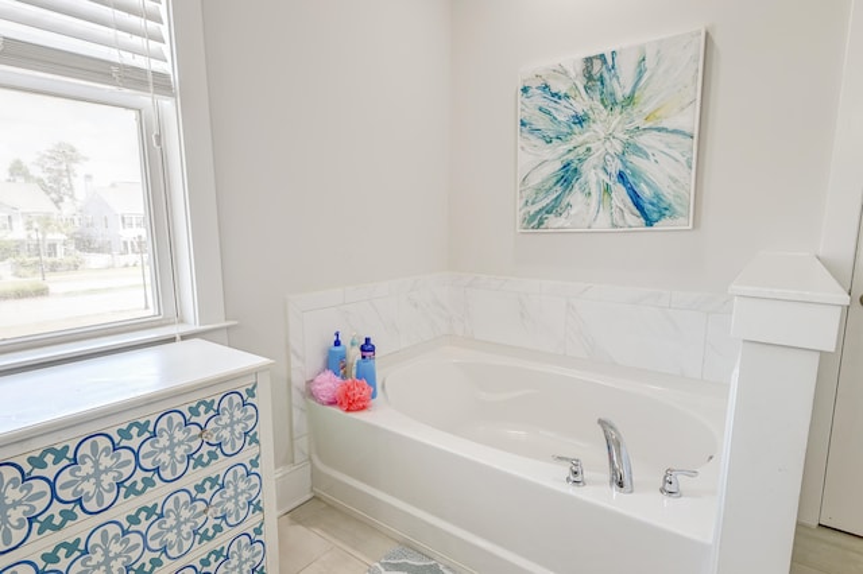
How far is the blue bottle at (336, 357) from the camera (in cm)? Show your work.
Edges: (339, 331), (335, 375)
Real size ≈ 20.1 cm
Apparent size = sqrt((339 - 335)^2 + (375 - 331)^2) = 44 px
Focal length ≈ 440 px
Distance from the camera = focal length * real size / apparent size = 440 * 20.1 / 44 = 201.0 cm
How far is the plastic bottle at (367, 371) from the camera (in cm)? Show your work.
Edges: (370, 337), (372, 398)
Real size ≈ 27.6 cm
Apparent size = sqrt((372 - 370)^2 + (398 - 337)^2) = 61 px
Distance from the camera = focal length * real size / apparent size = 440 * 27.6 / 61 = 199.1 cm
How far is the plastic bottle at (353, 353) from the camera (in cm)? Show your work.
Edges: (357, 334), (348, 378)
Real size ≈ 20.5 cm
Apparent size = sqrt((357 - 348)^2 + (378 - 334)^2) = 45 px
Distance from the camera = focal length * real size / apparent size = 440 * 20.5 / 45 = 200.4 cm
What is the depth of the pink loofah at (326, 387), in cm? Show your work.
Edges: (329, 370), (319, 403)
Real size ≈ 14.9 cm
Apparent size = sqrt((329 - 319)^2 + (403 - 370)^2) = 34 px
Distance from the camera = focal length * real size / apparent size = 440 * 14.9 / 34 = 192.8 cm
